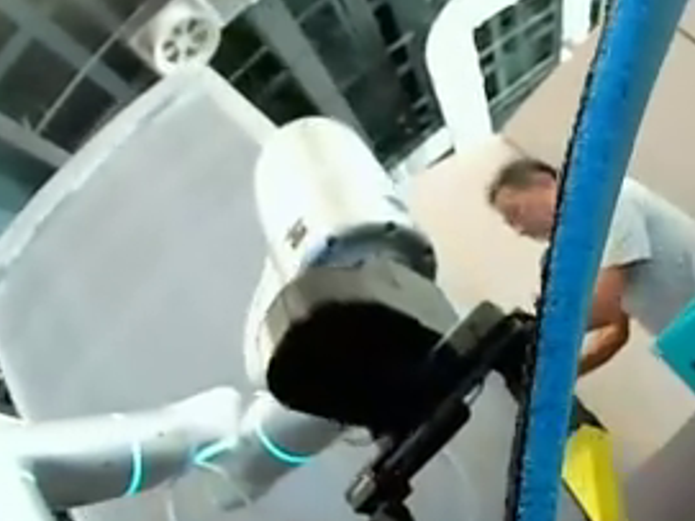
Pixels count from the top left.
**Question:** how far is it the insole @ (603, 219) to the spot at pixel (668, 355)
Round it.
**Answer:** around 23 in

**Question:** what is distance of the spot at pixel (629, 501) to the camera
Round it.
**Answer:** around 24 in

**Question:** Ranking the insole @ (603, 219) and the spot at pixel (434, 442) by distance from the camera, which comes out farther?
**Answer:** the spot at pixel (434, 442)

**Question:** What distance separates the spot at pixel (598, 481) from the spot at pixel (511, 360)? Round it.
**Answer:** around 3 in

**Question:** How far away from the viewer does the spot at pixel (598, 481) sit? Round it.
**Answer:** around 7 in

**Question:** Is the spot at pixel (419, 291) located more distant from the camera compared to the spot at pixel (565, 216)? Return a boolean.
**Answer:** true

